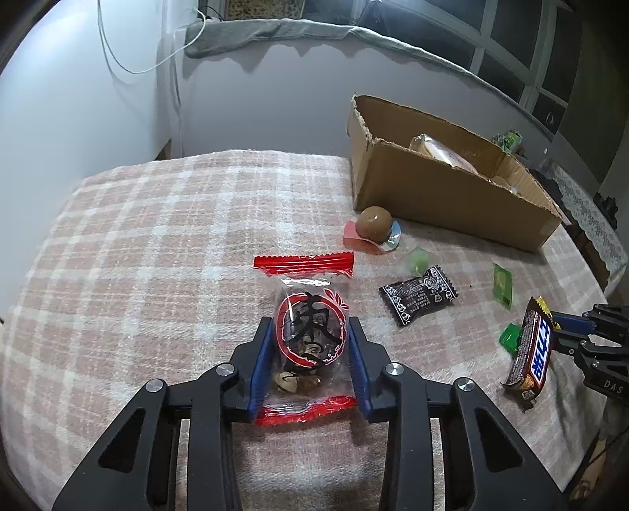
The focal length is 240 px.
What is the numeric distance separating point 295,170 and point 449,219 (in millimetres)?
151

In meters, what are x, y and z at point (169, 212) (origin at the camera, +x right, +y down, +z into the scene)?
(-0.112, -0.039, 0.167)

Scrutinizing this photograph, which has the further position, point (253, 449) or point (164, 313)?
point (164, 313)

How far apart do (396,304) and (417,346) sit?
0.095 feet

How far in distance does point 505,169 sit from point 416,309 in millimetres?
316

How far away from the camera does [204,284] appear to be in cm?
13.5

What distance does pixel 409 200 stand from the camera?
0.176 m

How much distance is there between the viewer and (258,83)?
480mm

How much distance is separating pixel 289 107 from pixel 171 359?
0.636 m

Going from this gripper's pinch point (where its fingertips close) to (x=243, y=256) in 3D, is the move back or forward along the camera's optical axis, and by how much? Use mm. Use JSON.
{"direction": "forward", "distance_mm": 20}

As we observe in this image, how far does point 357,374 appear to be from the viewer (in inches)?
3.29

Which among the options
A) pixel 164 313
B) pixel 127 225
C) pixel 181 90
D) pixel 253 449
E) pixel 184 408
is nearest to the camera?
pixel 184 408

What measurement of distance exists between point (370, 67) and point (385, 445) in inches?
28.43

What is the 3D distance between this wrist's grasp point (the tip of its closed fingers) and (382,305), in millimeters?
46

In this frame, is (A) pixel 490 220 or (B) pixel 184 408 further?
(A) pixel 490 220

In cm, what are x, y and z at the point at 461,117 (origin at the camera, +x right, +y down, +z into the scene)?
(50.8, -48.3, 58.8)

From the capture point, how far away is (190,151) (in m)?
0.591

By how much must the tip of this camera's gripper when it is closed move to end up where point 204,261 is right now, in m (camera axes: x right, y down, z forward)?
(-0.067, -0.035, 0.014)

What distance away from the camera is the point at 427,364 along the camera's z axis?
118 mm

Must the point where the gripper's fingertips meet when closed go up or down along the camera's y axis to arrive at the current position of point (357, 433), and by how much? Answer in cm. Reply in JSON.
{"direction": "down", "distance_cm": 4.6}

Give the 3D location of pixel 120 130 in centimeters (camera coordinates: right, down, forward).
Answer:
(-34.4, -23.8, 28.9)

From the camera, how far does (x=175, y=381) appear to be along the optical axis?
97mm

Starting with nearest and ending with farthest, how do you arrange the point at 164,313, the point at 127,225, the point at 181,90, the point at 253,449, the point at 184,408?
the point at 184,408, the point at 253,449, the point at 164,313, the point at 127,225, the point at 181,90

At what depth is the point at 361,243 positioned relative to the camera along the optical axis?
0.170m

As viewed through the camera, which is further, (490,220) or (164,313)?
(490,220)

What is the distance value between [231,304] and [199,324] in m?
0.022

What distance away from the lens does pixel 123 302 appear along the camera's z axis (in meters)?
0.117
